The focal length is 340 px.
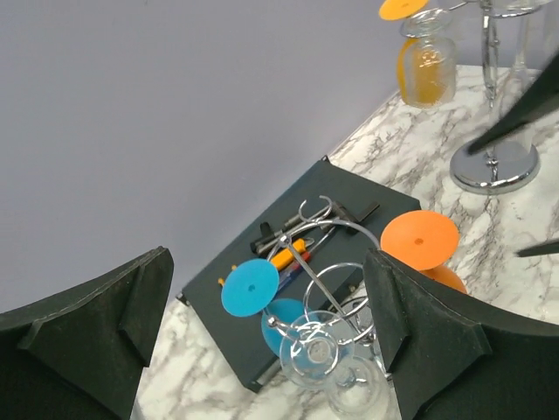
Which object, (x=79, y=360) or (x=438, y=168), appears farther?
(x=438, y=168)

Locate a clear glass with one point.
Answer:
(316, 354)

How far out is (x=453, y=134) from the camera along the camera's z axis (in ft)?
2.466

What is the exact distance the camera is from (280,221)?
0.747 meters

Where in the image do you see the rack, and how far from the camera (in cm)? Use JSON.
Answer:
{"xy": [303, 263], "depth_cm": 36.6}

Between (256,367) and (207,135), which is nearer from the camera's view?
(256,367)

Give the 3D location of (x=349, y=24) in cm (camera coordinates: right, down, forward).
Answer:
(15.8, -44.5, 79.5)

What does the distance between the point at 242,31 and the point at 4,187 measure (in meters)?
0.501

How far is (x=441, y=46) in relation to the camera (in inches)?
17.25

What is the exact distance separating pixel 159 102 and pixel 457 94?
27.44 inches

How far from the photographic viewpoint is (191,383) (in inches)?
25.07

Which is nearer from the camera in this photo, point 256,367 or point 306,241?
point 256,367

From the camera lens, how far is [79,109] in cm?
56.5

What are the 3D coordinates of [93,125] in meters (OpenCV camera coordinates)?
(-0.327, -0.153, 0.585)

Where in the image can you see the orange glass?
(421, 242)

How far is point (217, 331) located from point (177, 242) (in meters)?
0.229

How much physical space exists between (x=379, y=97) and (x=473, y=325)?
961 mm

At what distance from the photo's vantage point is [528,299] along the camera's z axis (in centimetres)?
48.3

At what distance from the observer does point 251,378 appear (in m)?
0.545

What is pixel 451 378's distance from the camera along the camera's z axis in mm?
77
